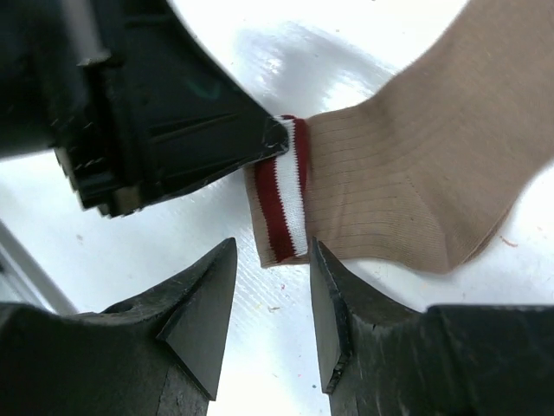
Relative to the tan-brown ribbed fabric sock, which way is the red-and-white cuff in the photo: right or left?
left
moving the gripper 1 inch forward: do the fingertips end up short of the tan-brown ribbed fabric sock? (Y/N)
Y
Say the robot moves its gripper 0.7 inches forward in the direction it's pointing. Would the fingertips end up past where they'd be level with the red-and-white cuff? (Y/N)
N
